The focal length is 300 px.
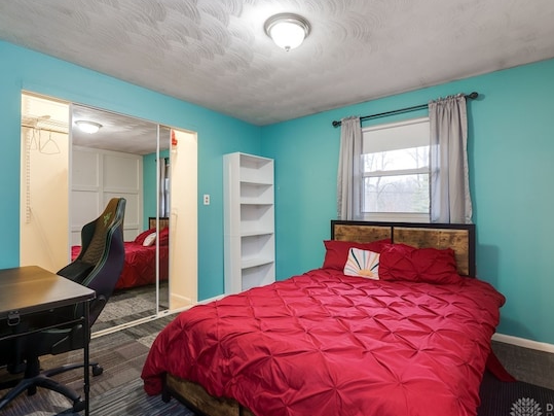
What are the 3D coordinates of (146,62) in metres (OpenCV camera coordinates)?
(-1.10, -1.24, 2.60)

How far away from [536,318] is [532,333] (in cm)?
13

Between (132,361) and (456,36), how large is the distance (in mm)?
3508

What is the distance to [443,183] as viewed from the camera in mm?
2773

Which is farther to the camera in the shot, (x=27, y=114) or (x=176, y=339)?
(x=27, y=114)

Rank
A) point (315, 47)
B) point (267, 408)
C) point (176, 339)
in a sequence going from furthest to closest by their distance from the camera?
point (315, 47), point (176, 339), point (267, 408)

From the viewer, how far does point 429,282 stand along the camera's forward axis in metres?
2.41

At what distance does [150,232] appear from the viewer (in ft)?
11.4

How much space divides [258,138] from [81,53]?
8.08 ft

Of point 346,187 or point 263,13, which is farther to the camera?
point 346,187

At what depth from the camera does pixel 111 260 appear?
2.07 metres

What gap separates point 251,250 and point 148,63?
8.77 feet

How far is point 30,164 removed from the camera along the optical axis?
2900 millimetres

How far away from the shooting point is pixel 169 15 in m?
1.96

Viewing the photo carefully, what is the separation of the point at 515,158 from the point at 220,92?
2933 mm

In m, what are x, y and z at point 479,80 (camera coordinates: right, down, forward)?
(1.91, -1.20, 2.65)

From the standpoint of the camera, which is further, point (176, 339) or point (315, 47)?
point (315, 47)

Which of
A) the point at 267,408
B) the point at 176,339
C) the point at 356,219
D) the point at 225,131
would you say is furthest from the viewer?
the point at 225,131

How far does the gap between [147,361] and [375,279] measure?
6.11ft

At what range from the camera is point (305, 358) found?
125 centimetres

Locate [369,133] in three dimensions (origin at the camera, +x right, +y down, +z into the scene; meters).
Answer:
(1.10, -0.88, 3.42)

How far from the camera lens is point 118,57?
2518 mm

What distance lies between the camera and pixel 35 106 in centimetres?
286
